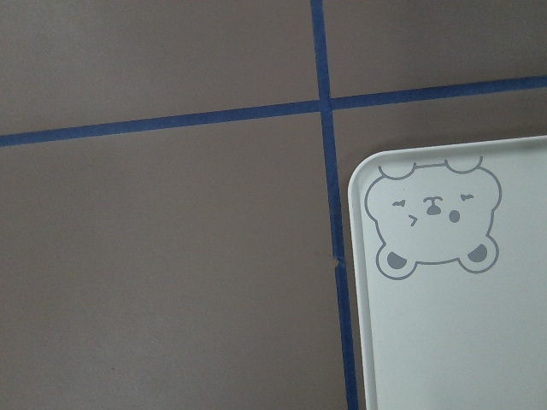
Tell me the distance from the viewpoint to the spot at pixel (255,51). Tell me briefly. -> The spot at pixel (255,51) sits about 34.0 centimeters away.
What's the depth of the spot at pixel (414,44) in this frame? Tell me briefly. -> Estimated at 33.1 centimeters.
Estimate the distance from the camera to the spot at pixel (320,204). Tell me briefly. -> 34.5 centimeters from the camera.
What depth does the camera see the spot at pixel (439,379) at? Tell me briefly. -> Close to 34.6 centimeters.
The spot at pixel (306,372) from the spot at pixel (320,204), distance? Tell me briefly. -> About 15.1 centimeters, straight-line.
